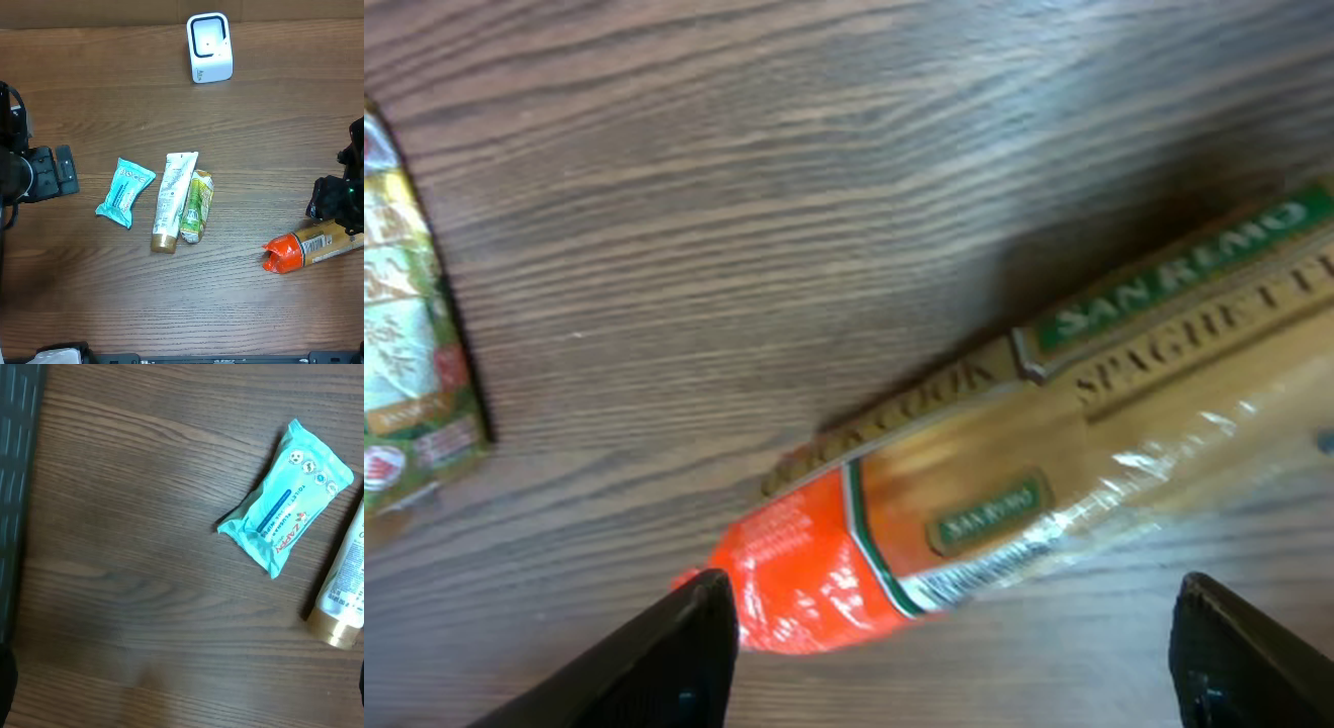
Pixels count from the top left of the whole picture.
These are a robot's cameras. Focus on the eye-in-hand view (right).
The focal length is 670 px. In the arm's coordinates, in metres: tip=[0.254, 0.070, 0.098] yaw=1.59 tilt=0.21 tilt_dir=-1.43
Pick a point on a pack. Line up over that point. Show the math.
Pack: pixel (1164, 410)
Going straight down, the gripper lands at: (1009, 400)
Offset right in the image ≈ 0.031 m
Offset up in the image ≈ 0.008 m
Image right, in the arm's axes = (cos(yaw), sin(yaw)) = (cos(1.59), sin(1.59)) = (-0.019, 1.000)
Image up, in the arm's axes = (-sin(yaw), cos(yaw)) = (-1.000, -0.019)
Move = offset right * image right + offset up * image up = 0.031 * (-0.019, 1.000) + 0.008 * (-1.000, -0.019) = (-0.009, 0.031) m
New position = tip + move = (0.254, 0.070) + (-0.009, 0.031) = (0.245, 0.101) m
Distance to move = sqrt((-0.009)^2 + 0.031^2) = 0.032 m
Lined up already (within 0.02 m)? 0.032 >= 0.02, so no
